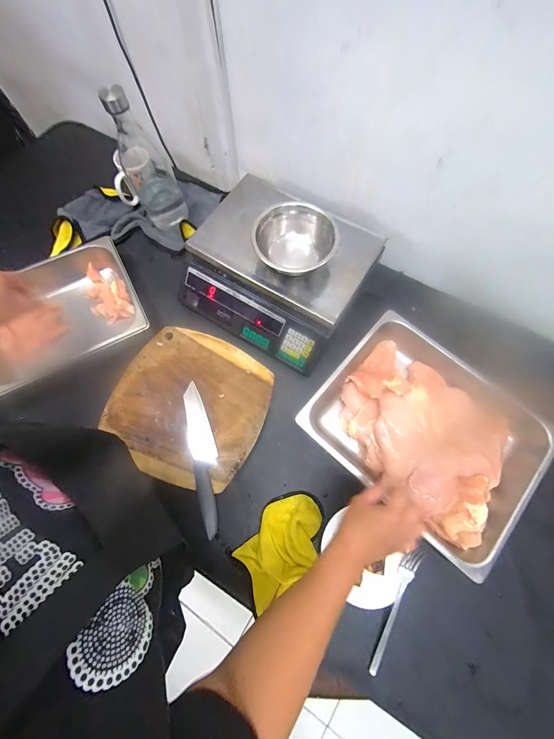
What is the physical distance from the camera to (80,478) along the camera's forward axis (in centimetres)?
24.3

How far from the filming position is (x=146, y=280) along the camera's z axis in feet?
2.13

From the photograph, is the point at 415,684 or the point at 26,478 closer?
the point at 26,478

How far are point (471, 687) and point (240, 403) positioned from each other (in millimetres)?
573

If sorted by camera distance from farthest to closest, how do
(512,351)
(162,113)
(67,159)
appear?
1. (67,159)
2. (162,113)
3. (512,351)

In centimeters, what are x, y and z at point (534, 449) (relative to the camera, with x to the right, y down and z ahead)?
(46.6, 14.5, 48.7)

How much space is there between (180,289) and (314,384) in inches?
14.73

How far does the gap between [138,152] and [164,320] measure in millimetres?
369

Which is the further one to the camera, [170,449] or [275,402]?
[275,402]

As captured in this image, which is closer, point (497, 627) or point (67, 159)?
point (497, 627)

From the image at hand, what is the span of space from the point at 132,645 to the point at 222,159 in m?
0.90

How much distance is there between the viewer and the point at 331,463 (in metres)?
0.51

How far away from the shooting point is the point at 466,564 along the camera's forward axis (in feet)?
1.40

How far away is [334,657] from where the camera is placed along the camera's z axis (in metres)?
0.45

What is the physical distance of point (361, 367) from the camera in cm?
56.3

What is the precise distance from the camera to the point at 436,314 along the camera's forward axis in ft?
2.05

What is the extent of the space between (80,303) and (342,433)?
25.96 inches

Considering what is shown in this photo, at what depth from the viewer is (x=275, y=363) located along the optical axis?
575 mm

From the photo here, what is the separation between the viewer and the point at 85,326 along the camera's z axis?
0.61 meters

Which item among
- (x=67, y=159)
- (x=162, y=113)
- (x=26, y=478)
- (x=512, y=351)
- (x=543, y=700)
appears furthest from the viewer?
(x=67, y=159)

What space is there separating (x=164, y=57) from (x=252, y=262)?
0.55m

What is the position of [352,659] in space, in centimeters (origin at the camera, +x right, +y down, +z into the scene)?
(12.3, 47.7, 44.2)

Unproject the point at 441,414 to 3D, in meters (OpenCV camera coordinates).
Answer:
(0.313, 0.086, 0.512)
